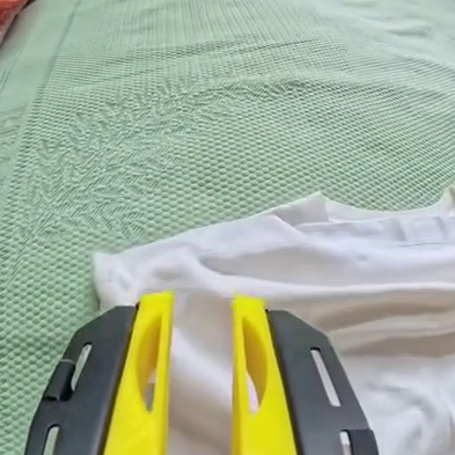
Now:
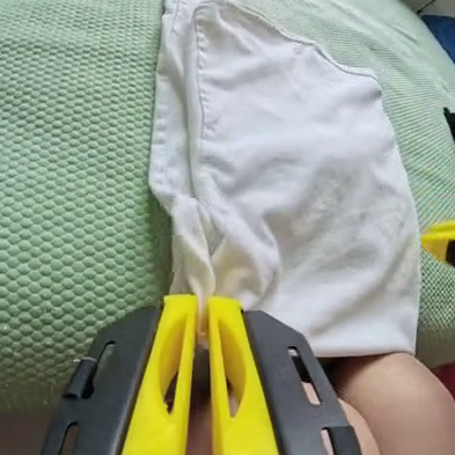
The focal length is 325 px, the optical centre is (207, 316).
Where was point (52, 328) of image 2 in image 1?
out of view
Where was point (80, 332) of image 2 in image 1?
out of view
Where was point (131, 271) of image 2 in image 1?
out of view
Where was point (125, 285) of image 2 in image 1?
out of view
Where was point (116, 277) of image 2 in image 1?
out of view
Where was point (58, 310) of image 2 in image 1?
out of view
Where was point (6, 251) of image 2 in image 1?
out of view
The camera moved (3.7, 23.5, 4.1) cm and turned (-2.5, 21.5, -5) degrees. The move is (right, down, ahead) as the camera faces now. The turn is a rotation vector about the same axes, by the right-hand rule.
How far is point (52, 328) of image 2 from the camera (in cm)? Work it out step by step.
Match in image 1: out of view, so can't triangulate
Depth ~ 20.1 cm
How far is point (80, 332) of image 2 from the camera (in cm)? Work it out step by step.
Match in image 1: out of view, so can't triangulate
Depth ~ 20.9 cm
